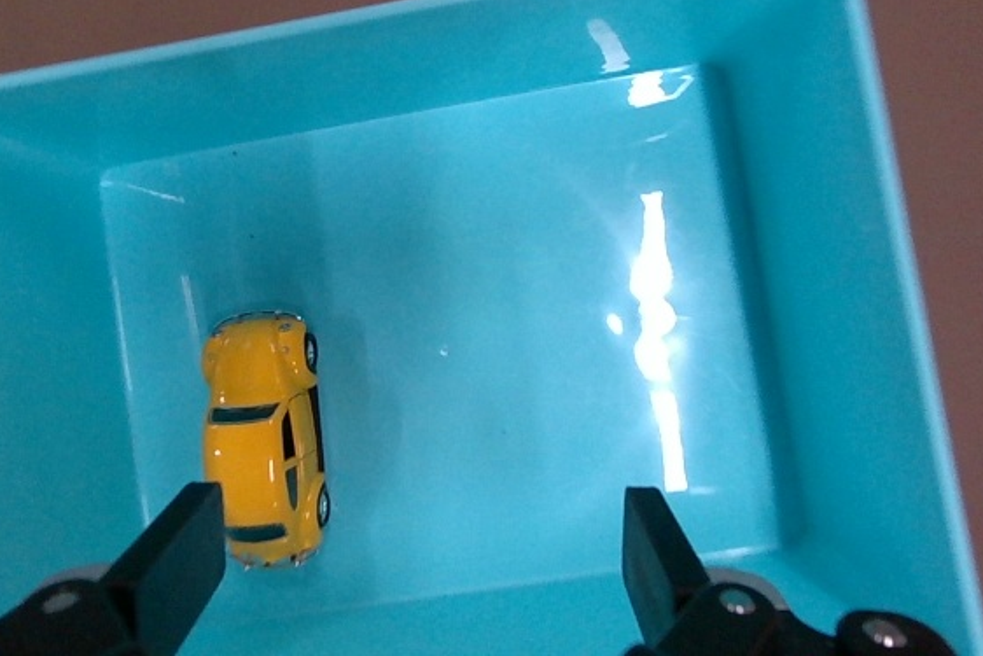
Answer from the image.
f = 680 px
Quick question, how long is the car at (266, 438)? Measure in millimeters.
108 millimeters
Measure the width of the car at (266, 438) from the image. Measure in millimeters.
50 millimeters
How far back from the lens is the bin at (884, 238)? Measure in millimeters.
215 millimeters
